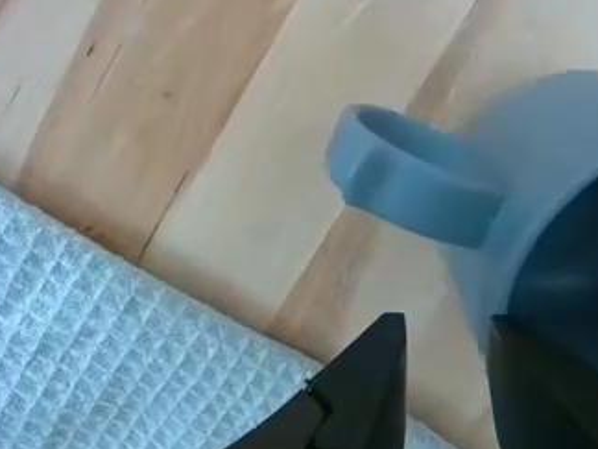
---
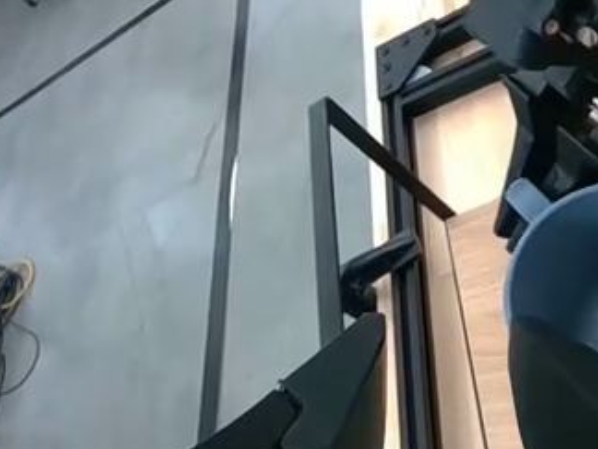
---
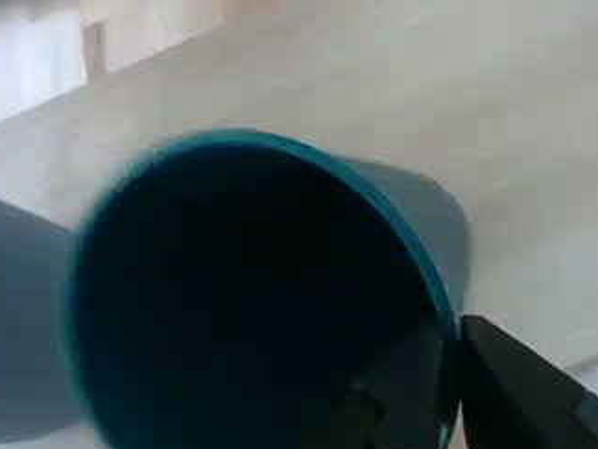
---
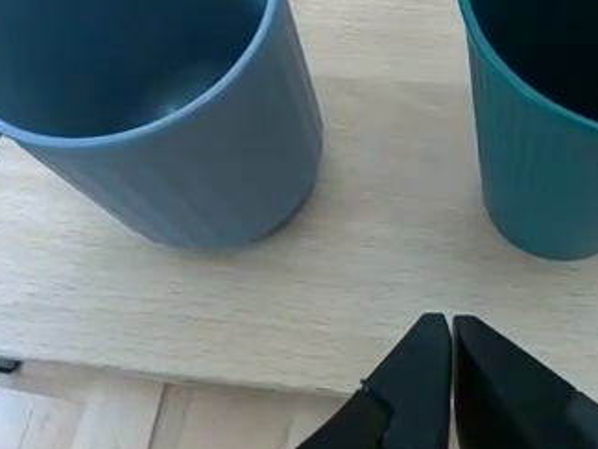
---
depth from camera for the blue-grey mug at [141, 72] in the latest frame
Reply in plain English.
The range from the camera to the blue-grey mug at [141, 72] in the latest frame is 22.6 cm.
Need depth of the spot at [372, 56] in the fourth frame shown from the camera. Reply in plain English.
The distance from the camera to the spot at [372, 56] in the fourth frame shown is 25.1 cm.
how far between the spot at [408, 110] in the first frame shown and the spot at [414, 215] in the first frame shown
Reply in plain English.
From the spot at [408, 110] in the first frame shown to the spot at [414, 215] in the first frame shown it is 8.3 cm.
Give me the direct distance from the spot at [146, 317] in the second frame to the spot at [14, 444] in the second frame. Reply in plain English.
Straight-line distance, the spot at [146, 317] in the second frame to the spot at [14, 444] in the second frame: 72.8 cm.
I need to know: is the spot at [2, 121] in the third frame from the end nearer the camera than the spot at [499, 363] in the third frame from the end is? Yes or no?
No
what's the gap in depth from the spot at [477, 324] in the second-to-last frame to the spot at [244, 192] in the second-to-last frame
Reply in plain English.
The offset in depth of the spot at [244, 192] in the second-to-last frame relative to the spot at [477, 324] in the second-to-last frame is 6.5 cm.
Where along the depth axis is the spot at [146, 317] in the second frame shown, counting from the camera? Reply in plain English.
The spot at [146, 317] in the second frame shown lies at roughly 214.0 cm from the camera.
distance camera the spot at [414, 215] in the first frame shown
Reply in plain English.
The distance from the camera to the spot at [414, 215] in the first frame shown is 10.5 cm.
